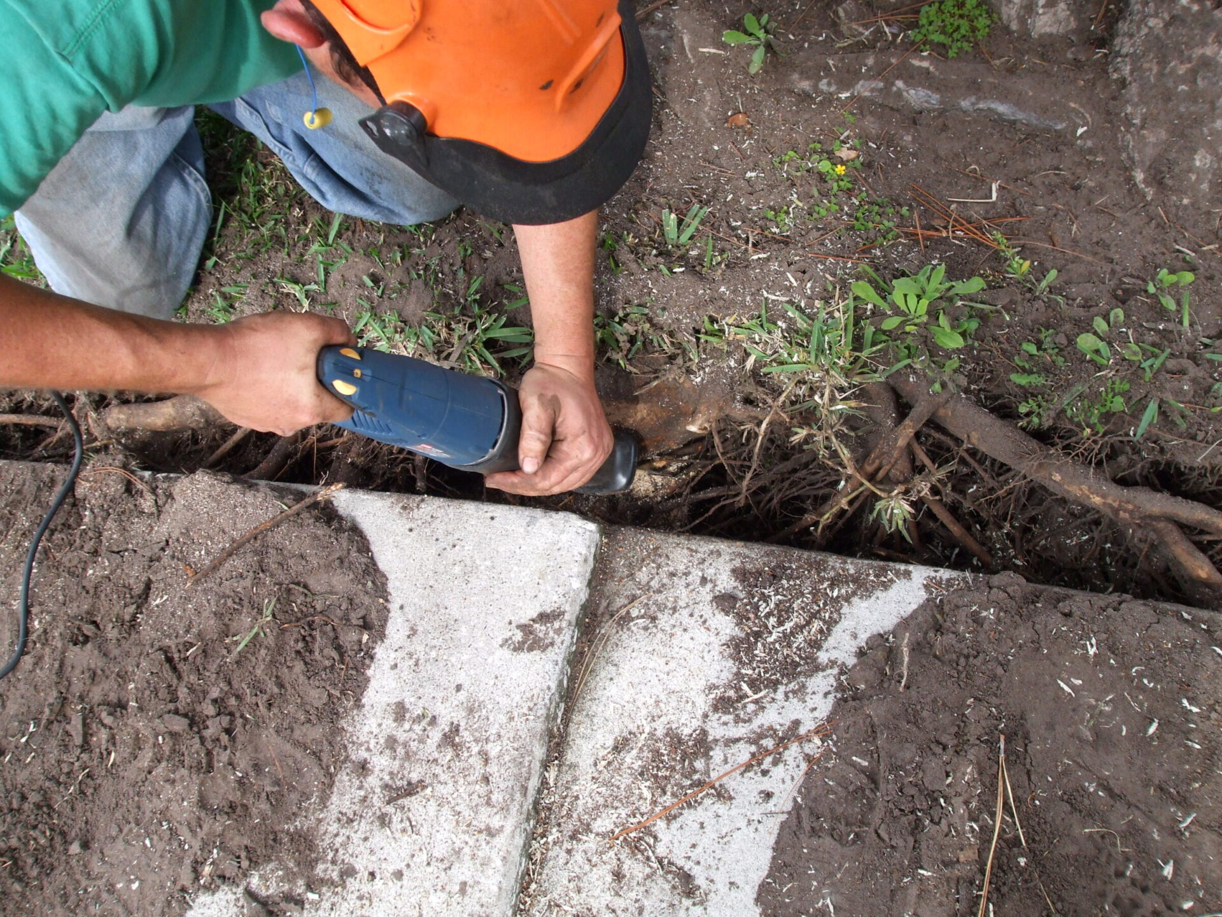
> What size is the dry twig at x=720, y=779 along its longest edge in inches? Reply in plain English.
8.8 inches end to end.
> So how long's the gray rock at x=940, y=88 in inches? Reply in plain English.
I'd say 13.2 inches.
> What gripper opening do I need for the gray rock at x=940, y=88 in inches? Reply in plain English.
Around 2.2 inches, I'd say.
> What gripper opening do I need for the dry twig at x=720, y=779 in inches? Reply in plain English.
Probably around 0.2 inches.
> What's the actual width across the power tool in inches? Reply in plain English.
About 3.2 inches, judging by the image.
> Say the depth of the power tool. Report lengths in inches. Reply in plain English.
30.1 inches or so.
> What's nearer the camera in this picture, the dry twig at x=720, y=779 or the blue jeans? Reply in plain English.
It looks like the dry twig is nearer.
